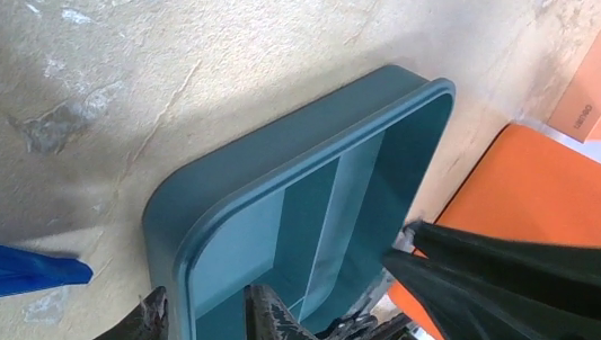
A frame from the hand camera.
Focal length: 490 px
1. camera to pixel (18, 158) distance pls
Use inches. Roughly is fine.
4 inches or so.
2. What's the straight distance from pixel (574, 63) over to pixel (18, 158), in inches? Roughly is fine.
~21 inches
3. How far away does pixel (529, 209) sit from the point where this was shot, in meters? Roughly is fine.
0.43 meters.
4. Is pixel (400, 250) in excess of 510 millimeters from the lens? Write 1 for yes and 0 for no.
0
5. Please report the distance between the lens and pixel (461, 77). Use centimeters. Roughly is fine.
Looks like 31 centimeters.
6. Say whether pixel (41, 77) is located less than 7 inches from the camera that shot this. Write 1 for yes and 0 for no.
1
